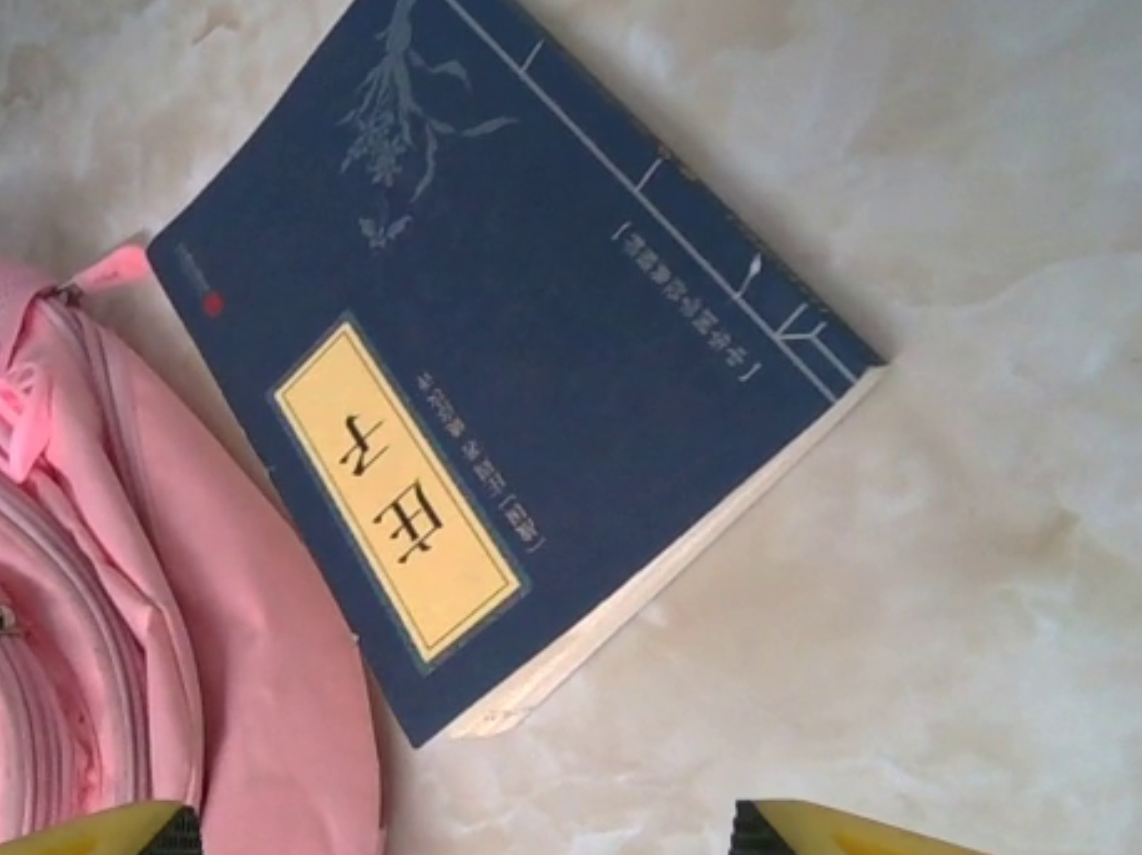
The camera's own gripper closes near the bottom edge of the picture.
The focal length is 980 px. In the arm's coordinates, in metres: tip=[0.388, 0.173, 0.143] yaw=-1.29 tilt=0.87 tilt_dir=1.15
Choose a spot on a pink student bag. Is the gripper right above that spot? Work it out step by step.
Pink student bag: at (21, 611)
Where the gripper would land: (916, 689)
Gap right in the image ≈ -0.245 m
Gap up in the image ≈ 0.008 m
Image right, in the arm's axes = (cos(yaw), sin(yaw)) = (cos(-1.29), sin(-1.29)) = (0.277, -0.961)
Image up, in the arm's axes = (-sin(yaw), cos(yaw)) = (0.961, 0.277)
Move = gap right × image right + gap up × image up = -0.245 × (0.277, -0.961) + 0.008 × (0.961, 0.277) = (-0.060, 0.238) m
Goal = tip + move = (0.388, 0.173) + (-0.060, 0.238) = (0.328, 0.411) m
Distance to move = √((-0.060)² + 0.238²) = 0.245 m
Lined up (within 0.02 m)? 0.245 ≥ 0.02, so no
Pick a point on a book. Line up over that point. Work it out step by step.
Book: at (514, 367)
Where the gripper would land: (916, 689)
Gap right in the image ≈ -0.085 m
Gap up in the image ≈ 0.071 m
Image right, in the arm's axes = (cos(yaw), sin(yaw)) = (cos(-1.29), sin(-1.29)) = (0.277, -0.961)
Image up, in the arm's axes = (-sin(yaw), cos(yaw)) = (0.961, 0.277)
Move = gap right × image right + gap up × image up = -0.085 × (0.277, -0.961) + 0.071 × (0.961, 0.277) = (0.045, 0.101) m
Goal = tip + move = (0.388, 0.173) + (0.045, 0.101) = (0.433, 0.274) m
Distance to move = √(0.045² + 0.101²) = 0.111 m
Lined up before the move (within 0.02 m)? 0.111 ≥ 0.02, so no
